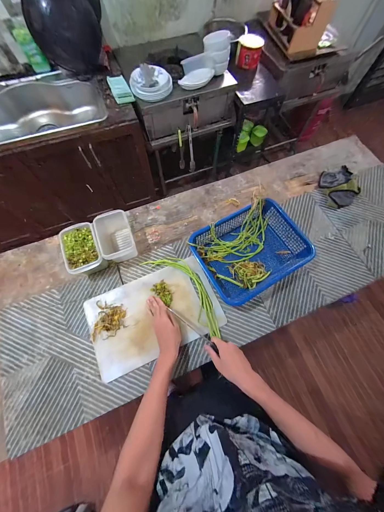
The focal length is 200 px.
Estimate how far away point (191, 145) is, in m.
1.284
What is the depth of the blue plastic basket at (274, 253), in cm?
65.0
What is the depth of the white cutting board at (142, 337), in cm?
61.9
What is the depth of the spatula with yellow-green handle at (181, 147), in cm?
129.2
